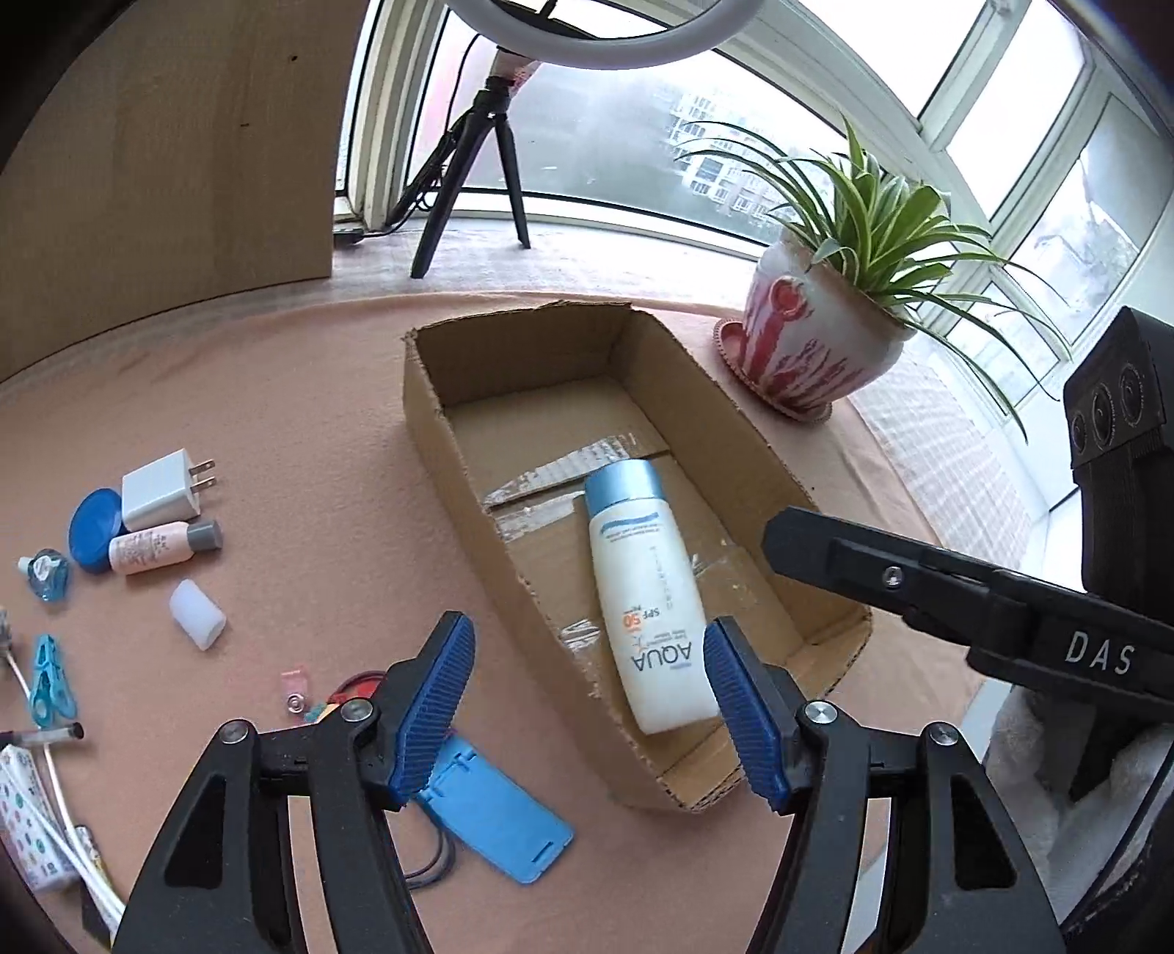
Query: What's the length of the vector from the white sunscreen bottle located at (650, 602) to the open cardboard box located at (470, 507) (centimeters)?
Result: That's roughly 9.1 cm.
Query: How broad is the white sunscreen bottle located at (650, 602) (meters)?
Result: Roughly 0.049 m.
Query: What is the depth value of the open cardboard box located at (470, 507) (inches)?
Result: I'd say 7.2 in.
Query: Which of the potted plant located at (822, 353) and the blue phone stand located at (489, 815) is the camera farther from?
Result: The more distant is the potted plant.
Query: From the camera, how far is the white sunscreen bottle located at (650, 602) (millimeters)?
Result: Around 201 mm.
